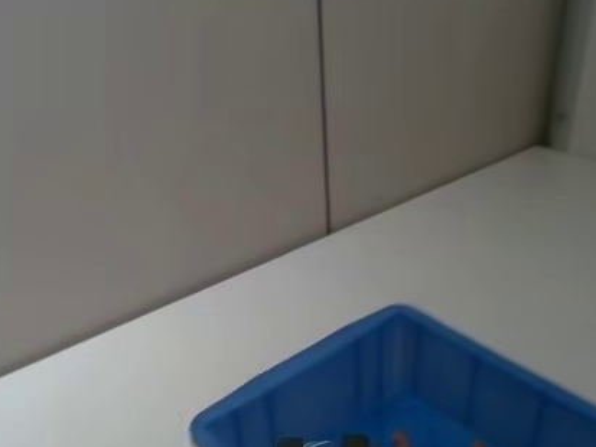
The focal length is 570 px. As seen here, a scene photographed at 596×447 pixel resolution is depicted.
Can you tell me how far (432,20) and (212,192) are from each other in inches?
13.04

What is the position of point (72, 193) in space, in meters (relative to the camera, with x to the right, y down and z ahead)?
(-0.179, -0.023, 0.452)

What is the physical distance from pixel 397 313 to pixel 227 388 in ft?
0.47

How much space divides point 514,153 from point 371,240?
358mm

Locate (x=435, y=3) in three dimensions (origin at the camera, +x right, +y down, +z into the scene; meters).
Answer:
(0.154, -0.247, 0.656)

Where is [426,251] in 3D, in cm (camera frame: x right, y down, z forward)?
(13.8, 3.1, 61.2)

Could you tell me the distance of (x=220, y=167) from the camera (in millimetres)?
537

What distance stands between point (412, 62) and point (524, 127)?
29.4 cm

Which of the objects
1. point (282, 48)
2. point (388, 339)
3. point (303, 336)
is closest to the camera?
point (388, 339)

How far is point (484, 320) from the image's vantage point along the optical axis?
1.635 ft

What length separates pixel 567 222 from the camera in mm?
665

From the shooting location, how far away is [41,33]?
40.3cm

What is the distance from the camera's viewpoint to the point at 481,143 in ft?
2.65

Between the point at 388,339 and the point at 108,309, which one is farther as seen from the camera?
the point at 108,309

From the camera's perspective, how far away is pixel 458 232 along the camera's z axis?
2.126 feet

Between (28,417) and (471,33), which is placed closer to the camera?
(28,417)

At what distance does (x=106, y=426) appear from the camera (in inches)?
15.73

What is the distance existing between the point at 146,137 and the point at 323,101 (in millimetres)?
200

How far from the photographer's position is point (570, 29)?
2.621ft

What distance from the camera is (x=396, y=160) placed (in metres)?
0.70

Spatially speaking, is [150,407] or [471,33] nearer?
[150,407]

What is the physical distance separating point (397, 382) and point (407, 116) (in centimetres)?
37.5

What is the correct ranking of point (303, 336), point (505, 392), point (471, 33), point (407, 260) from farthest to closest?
1. point (471, 33)
2. point (407, 260)
3. point (303, 336)
4. point (505, 392)
